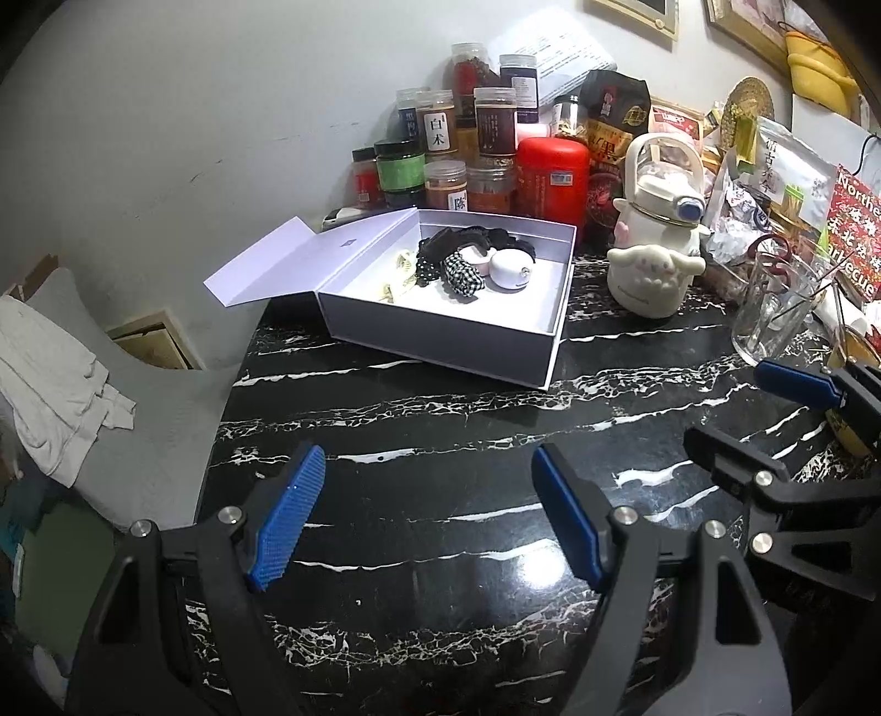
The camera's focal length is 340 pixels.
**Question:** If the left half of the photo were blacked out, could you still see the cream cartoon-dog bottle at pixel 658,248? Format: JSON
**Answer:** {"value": "yes"}

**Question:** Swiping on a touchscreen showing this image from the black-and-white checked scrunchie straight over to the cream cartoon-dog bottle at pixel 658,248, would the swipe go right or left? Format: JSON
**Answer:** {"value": "right"}

